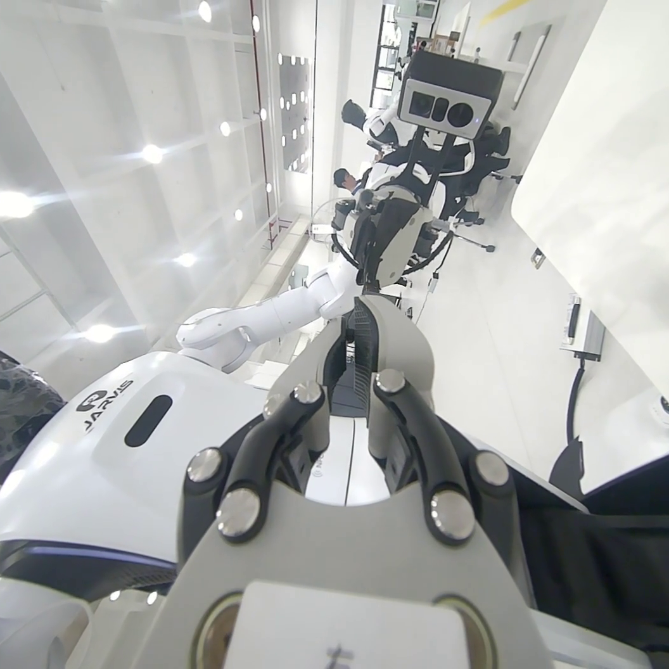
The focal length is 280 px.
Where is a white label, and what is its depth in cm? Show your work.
Pixel: (284, 626)
Endpoints: (235, 625), (462, 625)
Size in pixels = 462 - 235 = 227 px
Real size ≈ 3.6 cm
Depth = focal length × real size / size in pixels = 280 × 3.6 / 227 = 4.4 cm
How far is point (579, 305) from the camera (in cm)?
114.3
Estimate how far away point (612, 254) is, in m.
0.34
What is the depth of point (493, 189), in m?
2.45
